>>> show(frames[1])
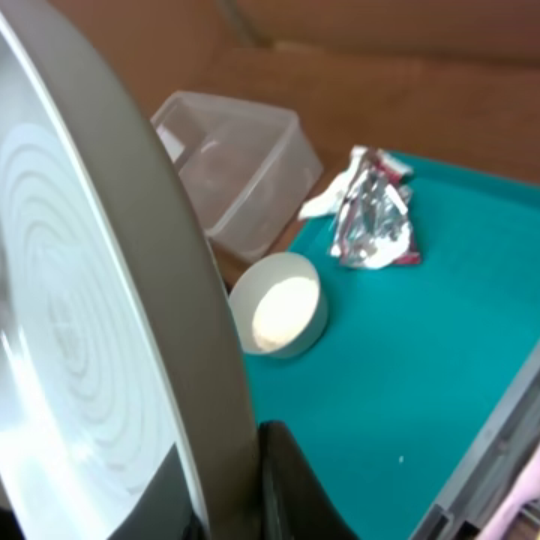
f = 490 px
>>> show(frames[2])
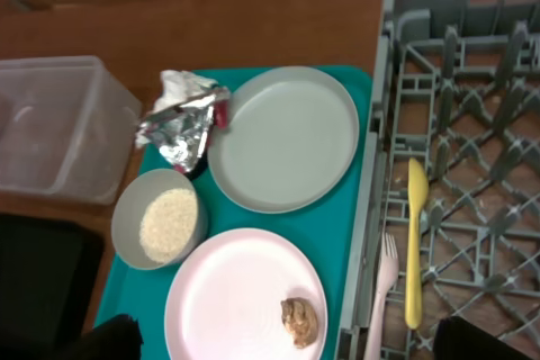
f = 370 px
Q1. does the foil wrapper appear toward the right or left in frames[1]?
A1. right

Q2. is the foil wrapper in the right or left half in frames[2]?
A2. left

